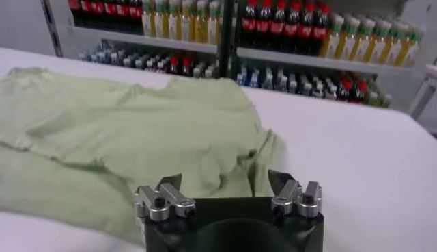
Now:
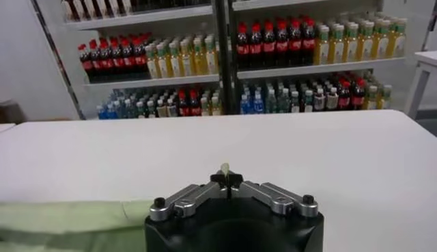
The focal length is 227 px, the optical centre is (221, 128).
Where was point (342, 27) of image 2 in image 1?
[358, 22]
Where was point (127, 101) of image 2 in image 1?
[113, 55]
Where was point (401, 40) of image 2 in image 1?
[414, 50]
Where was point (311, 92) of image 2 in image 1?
[309, 86]
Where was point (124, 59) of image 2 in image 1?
[117, 7]
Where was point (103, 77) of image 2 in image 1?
[90, 22]
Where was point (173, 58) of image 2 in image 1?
[172, 17]
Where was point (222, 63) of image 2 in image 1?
[223, 33]
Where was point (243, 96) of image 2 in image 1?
[239, 76]
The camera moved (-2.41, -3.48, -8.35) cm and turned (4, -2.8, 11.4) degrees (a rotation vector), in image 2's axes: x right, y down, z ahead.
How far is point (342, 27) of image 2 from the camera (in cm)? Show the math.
Same point in image 1: (358, 22)
Lens distortion: small
Corrected for the turn = (358, 22) rotated by (-4, 2.8, -11.4) degrees = (346, 12)
Disparity in y = 12 − 27 = -15 px
Pixels from centre = 12 − 128 = -116 px
Depth = (focal length × move down − pixels from centre × move ahead) / disparity = (227 × (-3.48) − (-116) × (-8.35)) / (-15) = (-789.96 − 968.6) / (-15) = -1758.56 / (-15) = 117.2 cm
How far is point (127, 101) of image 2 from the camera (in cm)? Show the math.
Same point in image 1: (113, 55)
Lens distortion: small
Corrected for the turn = (113, 55) rotated by (-4, 2.8, -11.4) degrees = (118, 94)
Disparity in x = 118 − 127 = -9 px, too small to triangulate
Estimated depth ≈ 149.5 cm
